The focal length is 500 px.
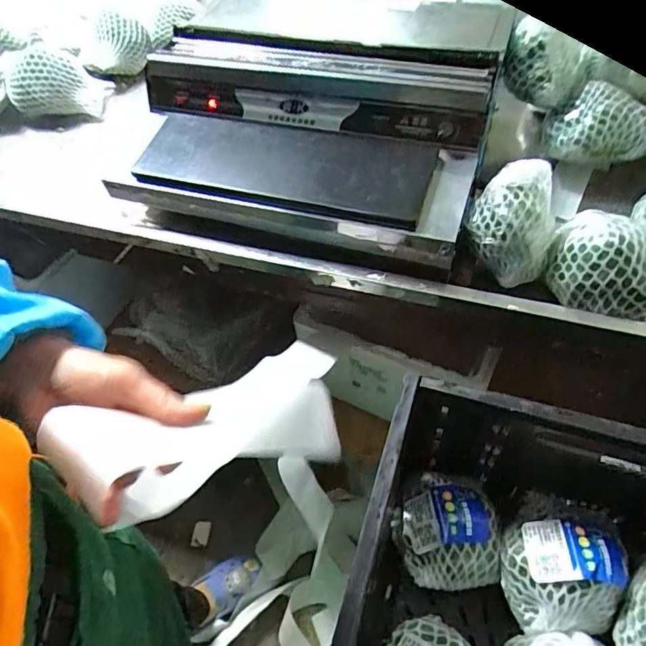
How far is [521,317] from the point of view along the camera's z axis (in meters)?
0.592

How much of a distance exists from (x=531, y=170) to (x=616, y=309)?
18.7cm

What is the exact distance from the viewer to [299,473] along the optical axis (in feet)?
2.467

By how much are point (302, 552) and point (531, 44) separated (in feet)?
3.611

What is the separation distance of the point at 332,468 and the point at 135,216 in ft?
2.541

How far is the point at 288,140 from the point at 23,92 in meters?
0.597

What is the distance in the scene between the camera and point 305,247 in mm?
684

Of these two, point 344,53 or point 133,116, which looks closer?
point 344,53

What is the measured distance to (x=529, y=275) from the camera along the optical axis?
60.0 cm

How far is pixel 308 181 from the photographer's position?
650mm

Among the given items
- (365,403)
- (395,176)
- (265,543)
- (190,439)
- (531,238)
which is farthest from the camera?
(265,543)

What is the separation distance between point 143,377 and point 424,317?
1.357ft

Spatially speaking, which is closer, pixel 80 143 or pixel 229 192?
pixel 229 192

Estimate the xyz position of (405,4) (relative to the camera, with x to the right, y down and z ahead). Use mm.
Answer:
(144, -558, 869)

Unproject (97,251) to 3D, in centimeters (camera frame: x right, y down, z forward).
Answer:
(-34.7, -11.0, 76.5)

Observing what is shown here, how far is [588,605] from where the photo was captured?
0.495m

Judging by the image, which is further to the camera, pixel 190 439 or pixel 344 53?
pixel 344 53

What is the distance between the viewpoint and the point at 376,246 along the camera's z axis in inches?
26.08

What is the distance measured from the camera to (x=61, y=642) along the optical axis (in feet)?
1.037

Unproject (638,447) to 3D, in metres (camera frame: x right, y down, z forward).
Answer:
(0.289, 0.114, 0.455)

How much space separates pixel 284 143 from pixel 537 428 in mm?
500

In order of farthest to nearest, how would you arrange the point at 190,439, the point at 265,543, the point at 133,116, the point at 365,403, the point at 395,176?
the point at 265,543
the point at 133,116
the point at 365,403
the point at 395,176
the point at 190,439

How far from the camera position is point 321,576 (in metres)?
1.141
